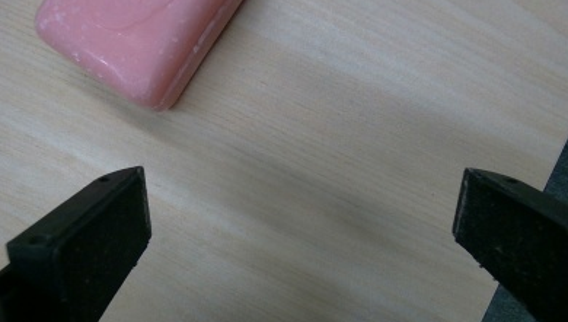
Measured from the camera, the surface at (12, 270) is 2.1 in away.
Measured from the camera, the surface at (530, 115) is 5.2 in away.
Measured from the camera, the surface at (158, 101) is 4.5 in away.
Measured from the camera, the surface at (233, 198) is 5.3 in away.
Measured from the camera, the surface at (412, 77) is 5.2 in away.
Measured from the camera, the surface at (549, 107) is 5.2 in away.
